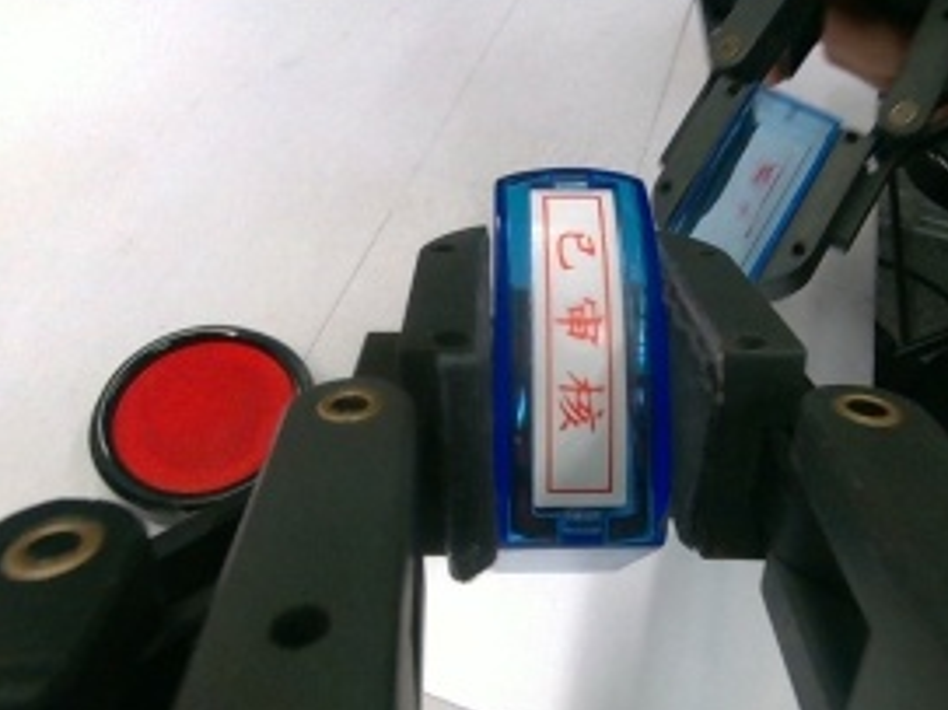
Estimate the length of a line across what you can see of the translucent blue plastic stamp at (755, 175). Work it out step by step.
Actual size ~ 2.2 cm
Edges: (713, 151), (798, 200)
Size in the image = sqrt((798 - 713)**2 + (200 - 151)**2) = 98 px
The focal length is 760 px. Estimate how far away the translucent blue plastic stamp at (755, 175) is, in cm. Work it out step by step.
Distance = focal length * actual size / size in the image = 760 * 2.2 / 98 = 17.1 cm
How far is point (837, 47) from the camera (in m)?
0.21
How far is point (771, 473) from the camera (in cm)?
8.6
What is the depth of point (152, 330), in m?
0.27
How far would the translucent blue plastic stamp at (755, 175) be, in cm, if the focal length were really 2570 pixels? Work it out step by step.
Distance = focal length * actual size / size in the image = 2570 * 2.2 / 98 = 57.7 cm
